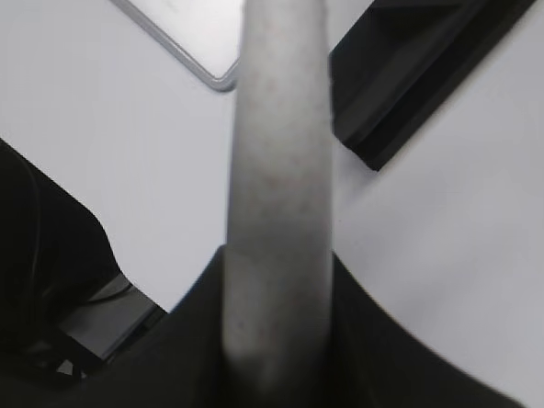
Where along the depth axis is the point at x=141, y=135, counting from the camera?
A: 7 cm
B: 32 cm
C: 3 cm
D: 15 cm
B

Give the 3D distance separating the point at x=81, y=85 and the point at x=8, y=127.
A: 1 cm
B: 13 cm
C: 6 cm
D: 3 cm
C

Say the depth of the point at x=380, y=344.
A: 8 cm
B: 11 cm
A

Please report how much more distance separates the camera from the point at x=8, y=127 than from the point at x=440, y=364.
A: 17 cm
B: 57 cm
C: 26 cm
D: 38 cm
C

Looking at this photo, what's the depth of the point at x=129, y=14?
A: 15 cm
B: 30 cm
B

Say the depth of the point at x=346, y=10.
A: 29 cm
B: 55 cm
A

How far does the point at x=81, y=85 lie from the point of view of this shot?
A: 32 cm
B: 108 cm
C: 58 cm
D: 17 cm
A

